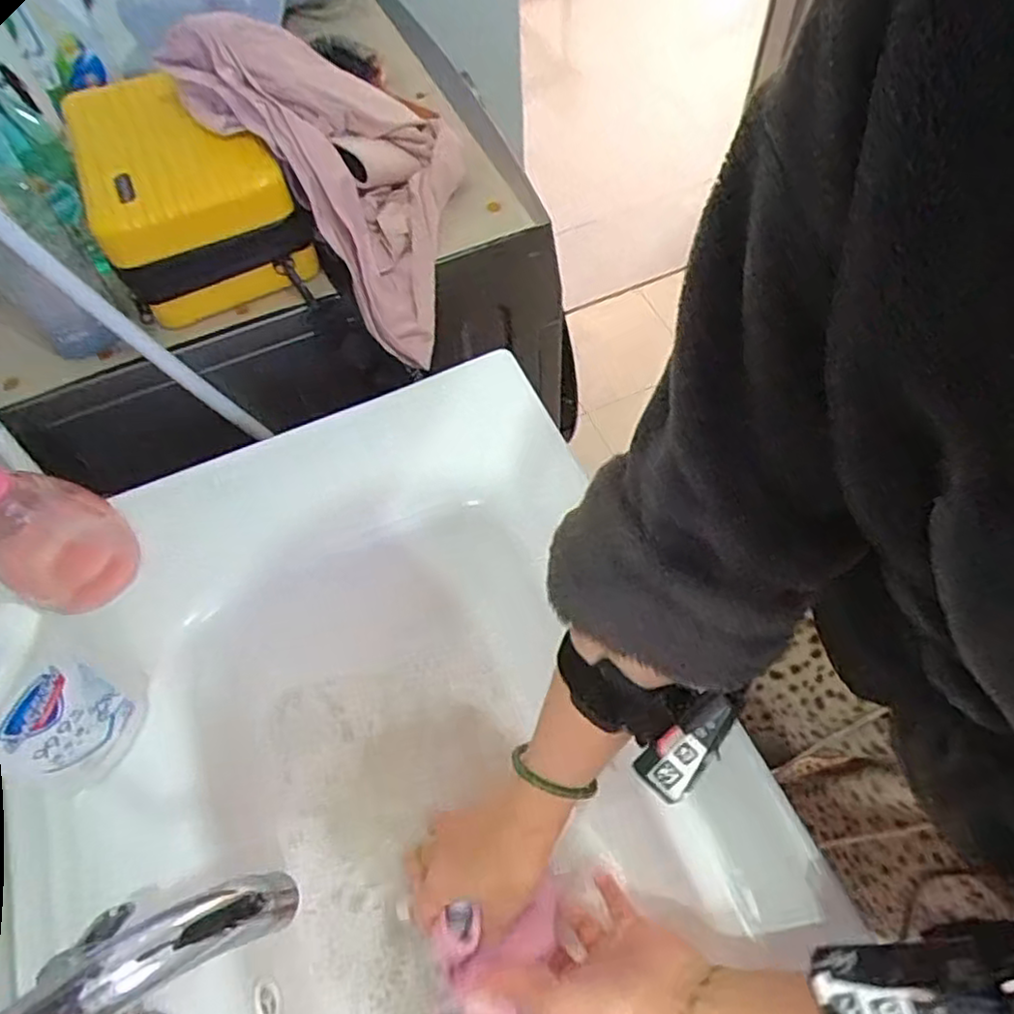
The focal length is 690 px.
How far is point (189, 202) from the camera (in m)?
0.564
